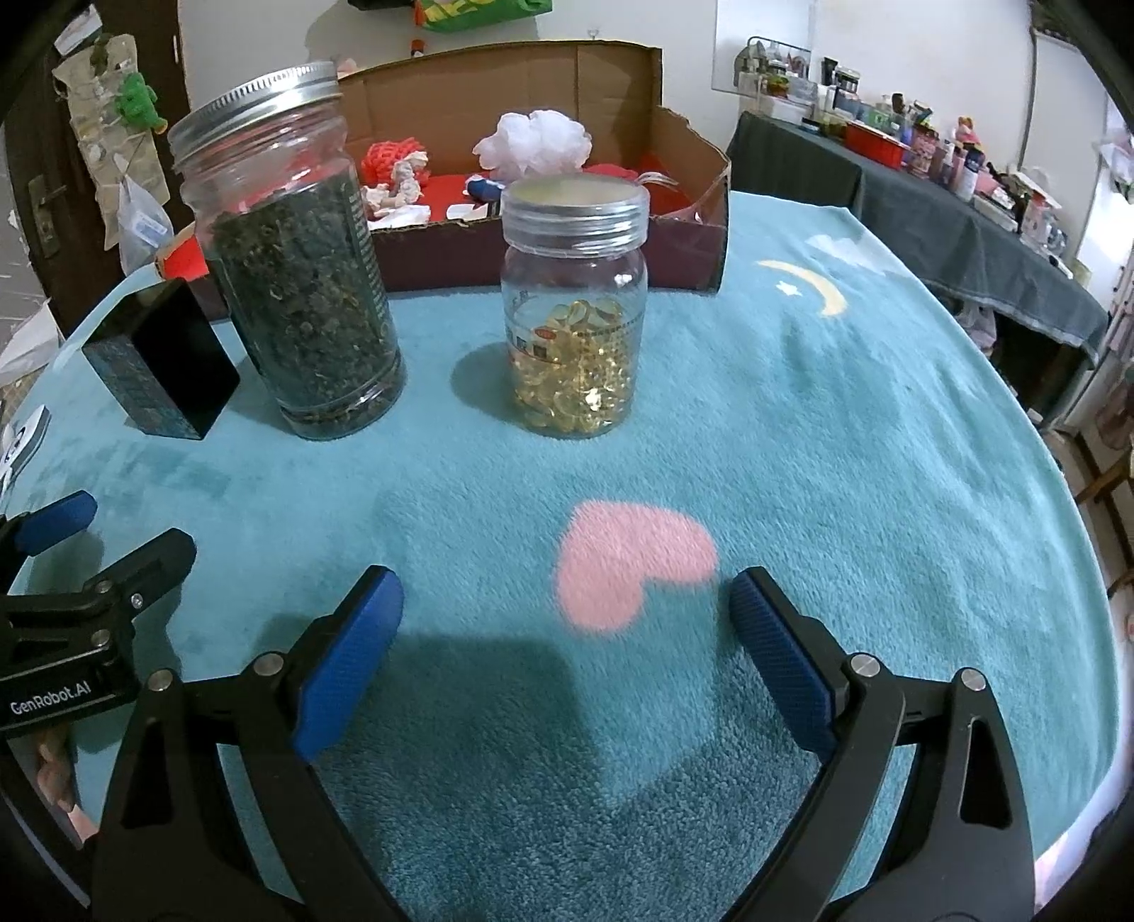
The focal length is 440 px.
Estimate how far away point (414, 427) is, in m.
0.15
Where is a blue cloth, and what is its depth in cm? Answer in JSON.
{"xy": [851, 462], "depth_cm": 13.6}
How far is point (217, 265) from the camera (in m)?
0.09
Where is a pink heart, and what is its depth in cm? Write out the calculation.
Location: (631, 561)
Edges: (557, 559), (708, 581)
Apparent span = √((708 - 557)² + (581 - 559)²) = 153 px
Physical span ≈ 4.2 cm
Depth = focal length · physical span / apparent span = 440 · 4.2 / 153 = 12.1 cm
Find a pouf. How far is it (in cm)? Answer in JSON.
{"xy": [536, 142], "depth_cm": 27.8}
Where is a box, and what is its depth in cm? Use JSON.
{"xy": [692, 213], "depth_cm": 16.7}
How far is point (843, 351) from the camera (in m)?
0.18
